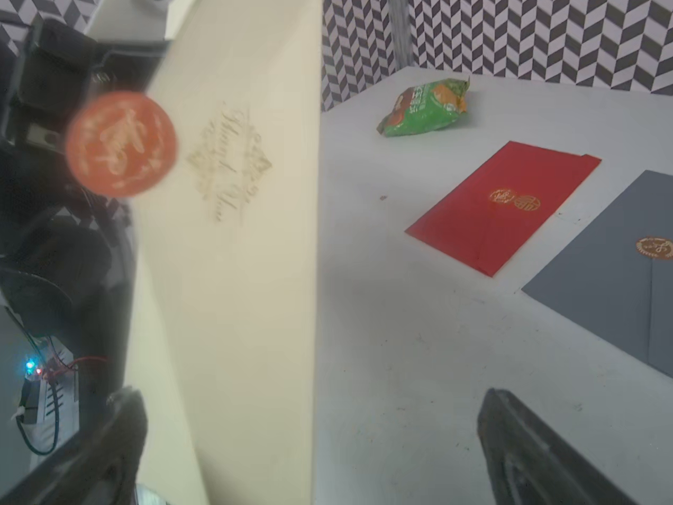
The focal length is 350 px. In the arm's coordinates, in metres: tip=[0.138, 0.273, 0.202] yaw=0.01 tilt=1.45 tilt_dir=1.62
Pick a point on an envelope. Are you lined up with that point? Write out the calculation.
Envelope: at (649, 278)
Spot straight below the gripper: below the image
Offset right in the image ≈ 0.250 m
Offset up in the image ≈ 0.163 m
Image right, in the arm's axes = (cos(yaw), sin(yaw)) = (cos(0.01), sin(0.01)) = (1.000, 0.010)
Image up, in the arm's axes = (-sin(yaw), cos(yaw)) = (-0.010, 1.000)
Move = offset right × image right + offset up × image up = 0.250 × (1.000, 0.010) + 0.163 × (-0.010, 1.000) = (0.248, 0.166) m
Target = tip + move = (0.138, 0.273) + (0.248, 0.166) = (0.386, 0.439) m
Distance to move = √(0.248² + 0.166²) = 0.298 m
Lined up (within 0.02 m)? 0.298 ≥ 0.02, so no
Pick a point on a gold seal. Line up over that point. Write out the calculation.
Gold seal: at (656, 247)
Spot straight below the gripper: below the image
Offset right in the image ≈ 0.275 m
Offset up in the image ≈ 0.190 m
Image right, in the arm's axes = (cos(yaw), sin(yaw)) = (cos(0.01), sin(0.01)) = (1.000, 0.010)
Image up, in the arm's axes = (-sin(yaw), cos(yaw)) = (-0.010, 1.000)
Move = offset right × image right + offset up × image up = 0.275 × (1.000, 0.010) + 0.190 × (-0.010, 1.000) = (0.273, 0.193) m
Target = tip + move = (0.138, 0.273) + (0.273, 0.193) = (0.411, 0.466) m
Distance to move = √(0.273² + 0.193²) = 0.334 m
Lined up before the move (within 0.02 m)? 0.334 ≥ 0.02, so no
